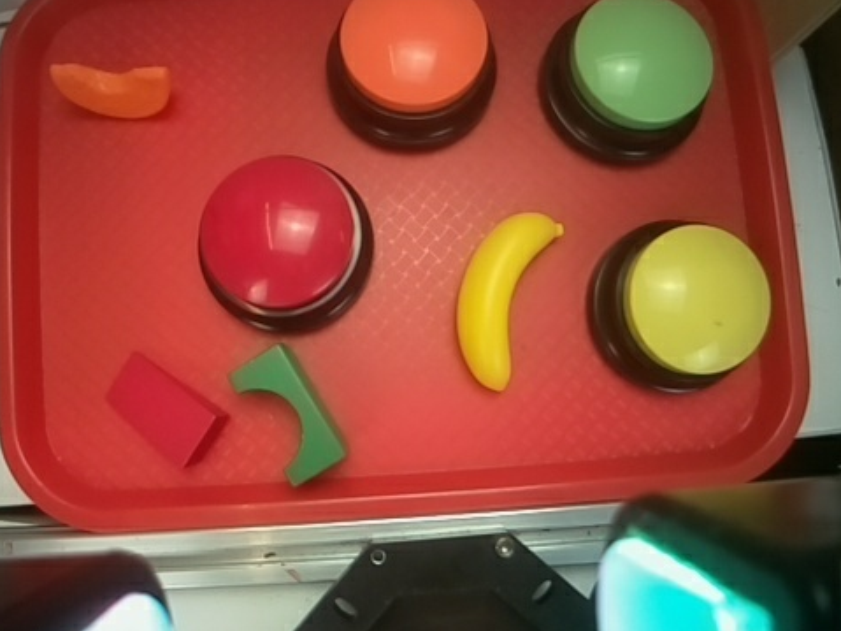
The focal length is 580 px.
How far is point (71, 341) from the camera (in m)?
0.297
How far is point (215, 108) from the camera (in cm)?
30.3
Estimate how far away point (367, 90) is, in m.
0.268
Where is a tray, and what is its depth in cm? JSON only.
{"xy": [388, 468], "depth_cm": 29.4}
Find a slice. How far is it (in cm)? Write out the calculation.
Location: (113, 87)
Edge pixels: (57, 90), (170, 95)
Span in pixels = √((170 − 57)² + (95 − 90)²) = 113 px
Actual span ≈ 5.8 cm
Distance from the camera = focal length × actual span / span in pixels = 580 × 5.8 / 113 = 29.8 cm
